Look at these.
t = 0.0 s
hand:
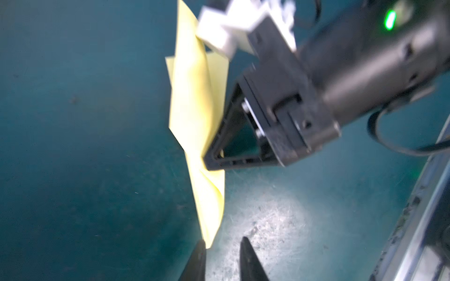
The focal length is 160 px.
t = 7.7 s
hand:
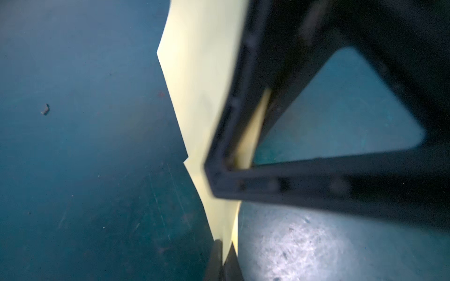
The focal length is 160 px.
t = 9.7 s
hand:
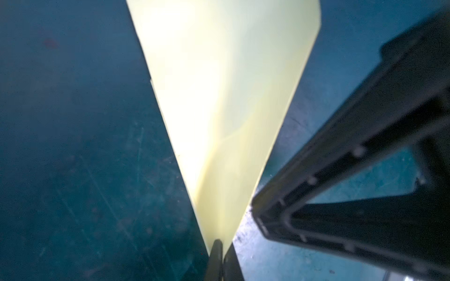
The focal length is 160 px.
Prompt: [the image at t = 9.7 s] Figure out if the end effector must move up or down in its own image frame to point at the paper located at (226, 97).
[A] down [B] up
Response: B

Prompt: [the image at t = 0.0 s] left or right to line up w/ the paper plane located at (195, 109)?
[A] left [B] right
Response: A

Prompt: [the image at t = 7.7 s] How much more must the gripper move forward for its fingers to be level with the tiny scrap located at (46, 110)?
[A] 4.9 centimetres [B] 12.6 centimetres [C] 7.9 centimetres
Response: C

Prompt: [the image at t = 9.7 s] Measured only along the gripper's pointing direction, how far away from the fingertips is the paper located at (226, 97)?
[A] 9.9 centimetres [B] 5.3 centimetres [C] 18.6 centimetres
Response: B

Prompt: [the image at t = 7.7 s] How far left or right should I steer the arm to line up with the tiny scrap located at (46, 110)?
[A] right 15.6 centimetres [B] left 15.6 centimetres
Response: B

